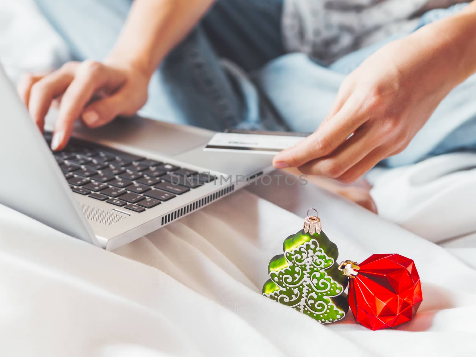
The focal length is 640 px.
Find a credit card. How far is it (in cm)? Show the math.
Position in the image: (254, 141)
Edges: (206, 146), (309, 134)
Size in pixels = sqrt((309 - 206)^2 + (146 - 134)^2) = 104 px
Physical size ≈ 8.5 cm
Depth = focal length * physical size / size in pixels = 640 * 8.5 / 104 = 52.3 cm
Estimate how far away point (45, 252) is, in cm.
37.4
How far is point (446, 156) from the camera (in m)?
0.573
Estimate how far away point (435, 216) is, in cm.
52.3
